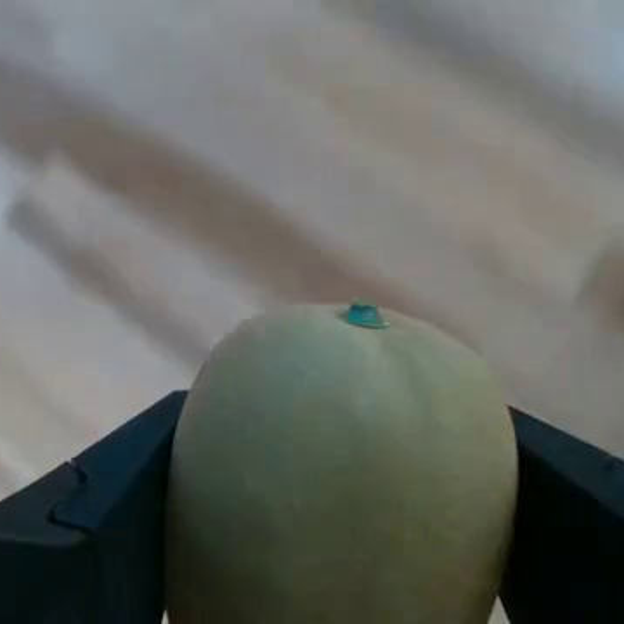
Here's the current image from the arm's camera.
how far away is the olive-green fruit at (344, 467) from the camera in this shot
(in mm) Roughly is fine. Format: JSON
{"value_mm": 69}
